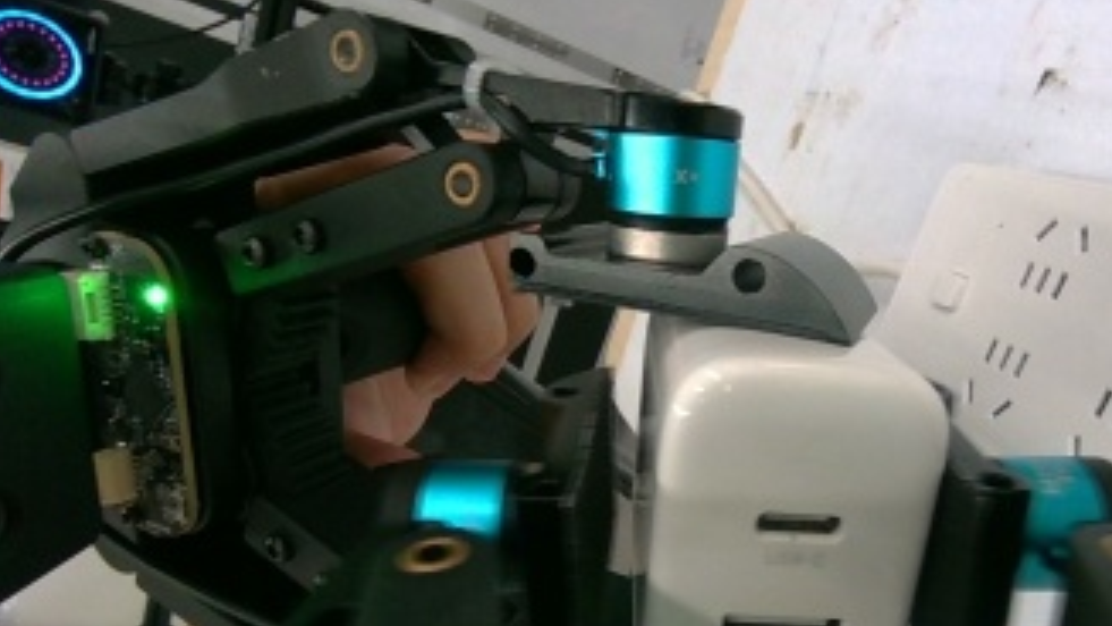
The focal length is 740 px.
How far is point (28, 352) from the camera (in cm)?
7.8
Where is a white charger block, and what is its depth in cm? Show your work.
Pixel: (797, 426)
Endpoints: (642, 542), (916, 564)
Apparent size = sqrt((916 - 642)^2 + (564 - 542)^2) = 275 px
Actual size: about 3.6 cm
Distance from the camera = focal length * actual size / apparent size = 740 * 3.6 / 275 = 9.7 cm
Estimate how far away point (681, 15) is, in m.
1.630
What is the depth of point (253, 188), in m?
0.095
